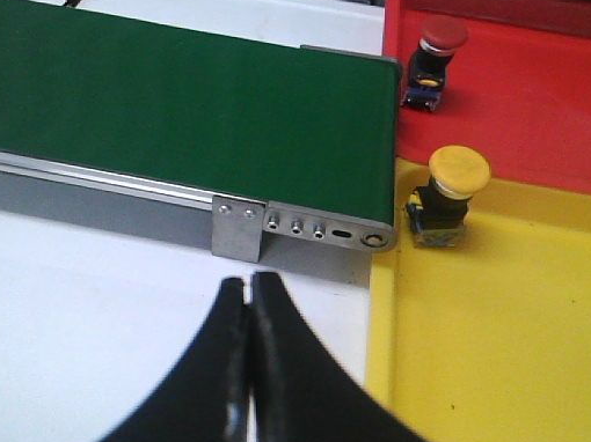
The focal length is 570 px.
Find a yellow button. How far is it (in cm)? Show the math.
Location: (458, 174)
Endpoints: (448, 146), (472, 194)
Size in pixels = √((472 - 448)² + (194 - 146)²) = 54 px
Real size ≈ 3.5 cm
Distance = focal length · real size / size in pixels = 570 · 3.5 / 54 = 36.9 cm
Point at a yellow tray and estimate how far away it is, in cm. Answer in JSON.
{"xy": [505, 352], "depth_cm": 36.4}
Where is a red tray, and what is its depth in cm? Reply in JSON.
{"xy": [540, 108], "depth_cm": 50.8}
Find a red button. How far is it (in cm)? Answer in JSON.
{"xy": [442, 38], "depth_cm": 44.4}
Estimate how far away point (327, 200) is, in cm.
35.0
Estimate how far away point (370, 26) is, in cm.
57.5
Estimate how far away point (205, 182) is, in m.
0.354
